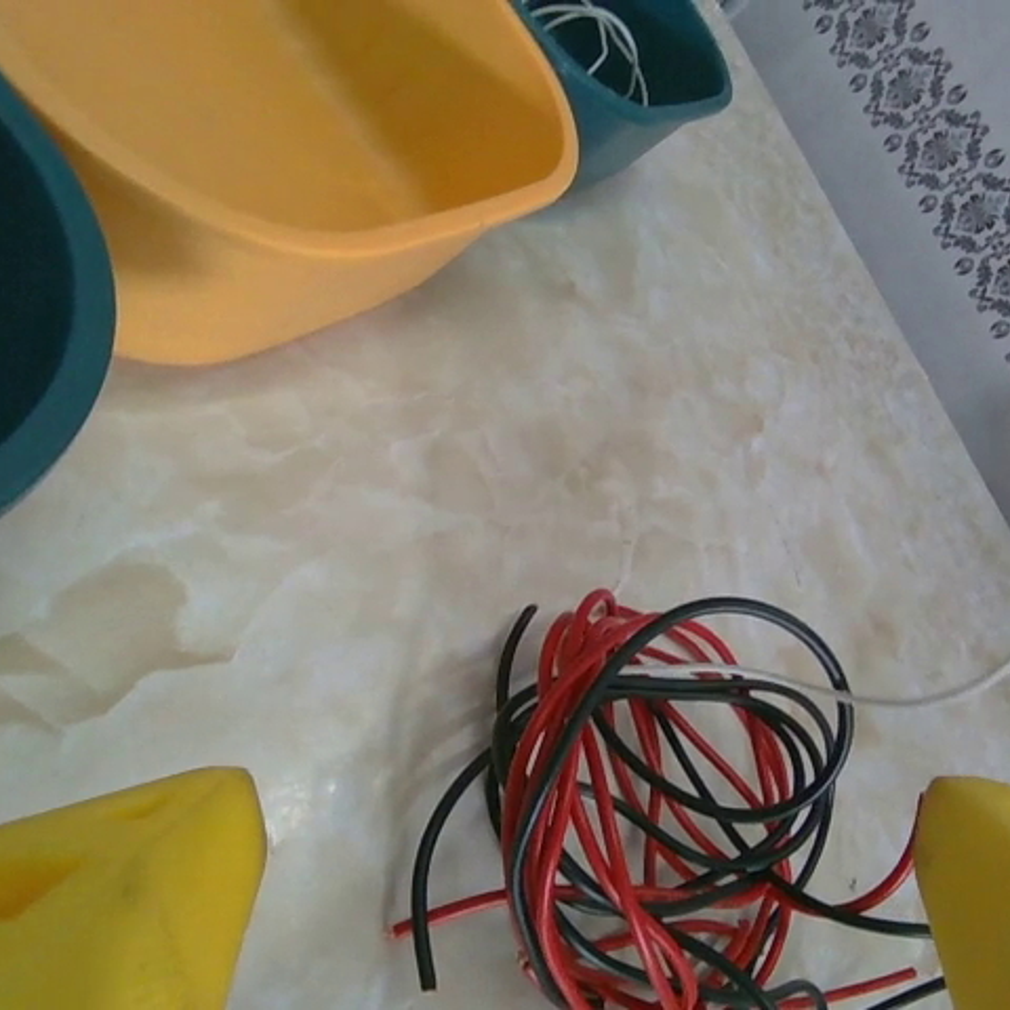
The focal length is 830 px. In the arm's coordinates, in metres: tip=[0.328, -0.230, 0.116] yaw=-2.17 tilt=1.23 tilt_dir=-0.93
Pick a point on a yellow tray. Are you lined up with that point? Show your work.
Yellow tray: at (287, 158)
Spot straight below the gripper: (222, 932)
Offset right in the image: about -0.042 m, ignoring height (the point only appears right of the landing spot because of the viewpoint)
Offset up in the image: about 0.201 m
Image right, in the arm's axes = (cos(yaw), sin(yaw)) = (cos(-2.17), sin(-2.17)) = (-0.564, -0.826)
Image up, in the arm's axes = (-sin(yaw), cos(yaw)) = (0.826, -0.564)
Move = offset right * image right + offset up * image up = -0.042 * (-0.564, -0.826) + 0.201 * (0.826, -0.564) = (0.190, -0.079) m
New position = tip + move = (0.328, -0.230) + (0.190, -0.079) = (0.518, -0.309) m
Distance to move = sqrt(0.190^2 + (-0.079)^2) = 0.206 m
Lined up (within 0.02 m)? 0.206 >= 0.02, so no
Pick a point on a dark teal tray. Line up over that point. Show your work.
Dark teal tray: at (19, 304)
Spot straight below the gripper: (222, 932)
Offset right in the image: about -0.074 m
Offset up in the image: about 0.072 m
Image right, in the arm's axes = (cos(yaw), sin(yaw)) = (cos(-2.17), sin(-2.17)) = (-0.564, -0.826)
Image up, in the arm's axes = (-sin(yaw), cos(yaw)) = (0.826, -0.564)
Move = offset right * image right + offset up * image up = -0.074 * (-0.564, -0.826) + 0.072 * (0.826, -0.564) = (0.101, 0.021) m
New position = tip + move = (0.328, -0.230) + (0.101, 0.021) = (0.429, -0.209) m
Distance to move = sqrt(0.101^2 + 0.021^2) = 0.103 m
Lined up before the move (within 0.02 m)? 0.103 >= 0.02, so no
